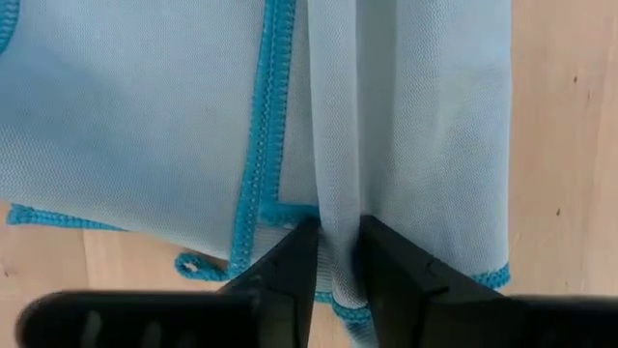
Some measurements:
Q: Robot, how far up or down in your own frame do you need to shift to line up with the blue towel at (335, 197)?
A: 0.6 inches up
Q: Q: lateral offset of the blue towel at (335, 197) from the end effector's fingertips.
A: 0.1 inches left
